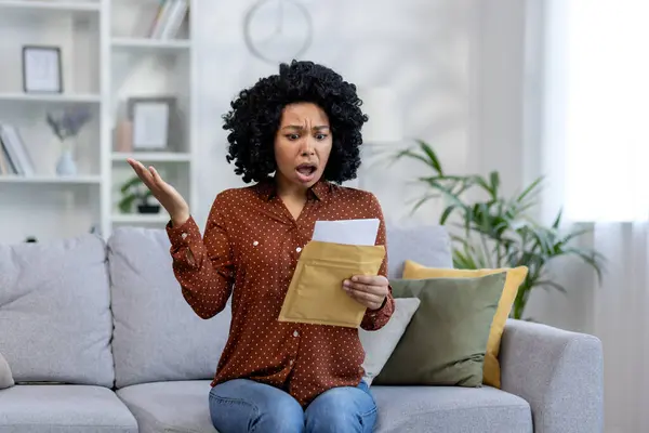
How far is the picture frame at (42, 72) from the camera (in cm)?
467.2
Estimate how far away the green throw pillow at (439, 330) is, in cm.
270.5
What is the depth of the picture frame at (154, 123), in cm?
480.9
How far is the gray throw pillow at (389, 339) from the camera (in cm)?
265.6
